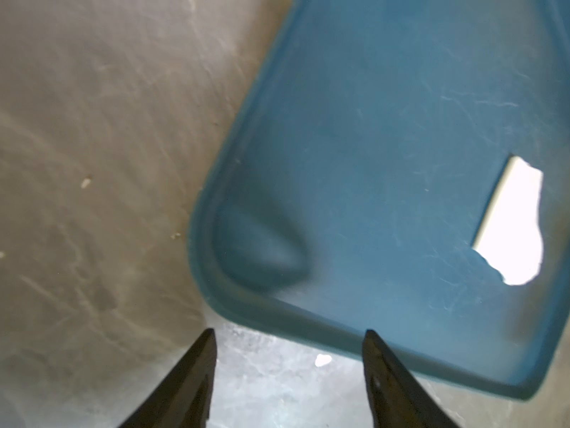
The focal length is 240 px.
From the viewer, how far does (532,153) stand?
18.0 centimetres

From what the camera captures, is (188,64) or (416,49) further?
(416,49)

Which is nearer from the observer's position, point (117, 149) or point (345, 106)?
point (117, 149)

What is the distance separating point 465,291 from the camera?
0.170 m

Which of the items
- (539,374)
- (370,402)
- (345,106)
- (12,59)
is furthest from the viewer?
(539,374)

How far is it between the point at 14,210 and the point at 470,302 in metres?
0.248

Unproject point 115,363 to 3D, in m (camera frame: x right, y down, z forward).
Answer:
(-0.063, 0.052, 0.091)

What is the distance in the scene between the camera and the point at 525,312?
0.216 metres

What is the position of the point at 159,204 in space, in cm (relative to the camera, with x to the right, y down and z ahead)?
(-4.6, -0.4, 8.8)

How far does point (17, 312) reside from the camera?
0.077 meters

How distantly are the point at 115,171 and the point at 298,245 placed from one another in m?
0.077

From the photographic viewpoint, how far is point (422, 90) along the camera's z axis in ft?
0.416

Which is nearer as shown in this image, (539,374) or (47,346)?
(47,346)

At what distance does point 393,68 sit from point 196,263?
0.416 ft

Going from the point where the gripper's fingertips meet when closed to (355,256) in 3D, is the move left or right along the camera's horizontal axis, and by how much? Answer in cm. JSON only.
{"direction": "right", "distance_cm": 3.7}

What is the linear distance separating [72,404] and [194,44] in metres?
0.130

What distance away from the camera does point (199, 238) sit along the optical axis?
0.314 feet

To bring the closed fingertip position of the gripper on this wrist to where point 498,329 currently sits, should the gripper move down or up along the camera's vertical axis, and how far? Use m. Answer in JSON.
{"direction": "down", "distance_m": 0.042}

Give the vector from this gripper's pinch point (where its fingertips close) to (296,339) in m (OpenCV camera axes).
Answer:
(0.005, 0.010, 0.024)

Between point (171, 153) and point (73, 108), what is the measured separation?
0.098ft

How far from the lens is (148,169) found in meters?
0.085

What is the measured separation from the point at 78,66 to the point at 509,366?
0.353m

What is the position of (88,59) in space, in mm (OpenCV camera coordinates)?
(-62, -46, 74)

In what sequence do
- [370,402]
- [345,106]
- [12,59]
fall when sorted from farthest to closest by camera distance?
1. [345,106]
2. [370,402]
3. [12,59]

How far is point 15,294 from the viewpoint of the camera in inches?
2.99

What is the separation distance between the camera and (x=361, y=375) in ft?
0.482

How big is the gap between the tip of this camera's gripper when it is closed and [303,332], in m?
0.028
